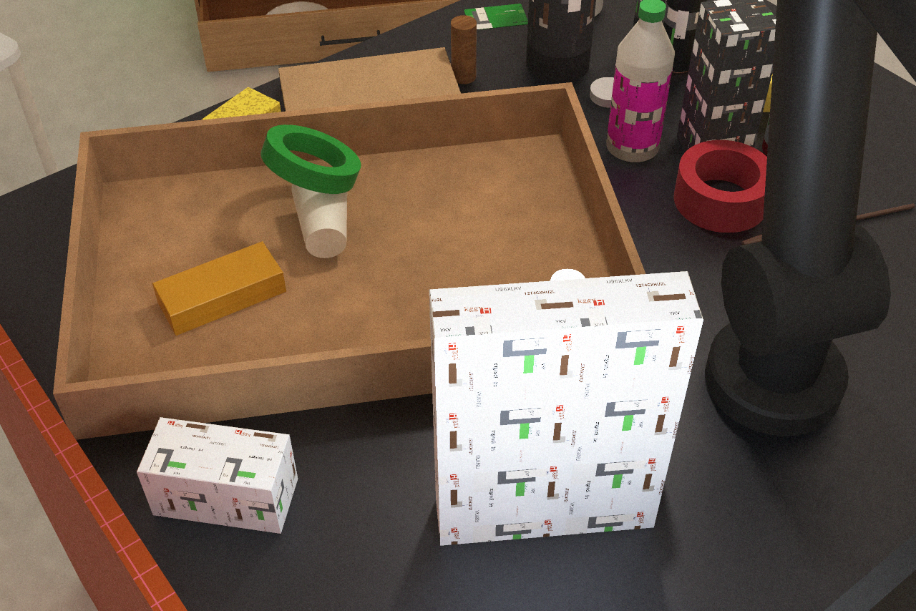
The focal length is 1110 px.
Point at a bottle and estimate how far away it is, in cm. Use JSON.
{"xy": [640, 86], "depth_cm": 131.9}
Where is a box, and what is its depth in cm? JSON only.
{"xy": [219, 474], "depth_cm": 99.9}
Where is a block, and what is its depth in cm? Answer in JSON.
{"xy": [219, 287], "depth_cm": 120.8}
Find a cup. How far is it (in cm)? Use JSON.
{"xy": [322, 220], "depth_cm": 124.5}
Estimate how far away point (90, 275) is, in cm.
123.8
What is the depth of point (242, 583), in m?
1.008
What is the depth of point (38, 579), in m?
1.948
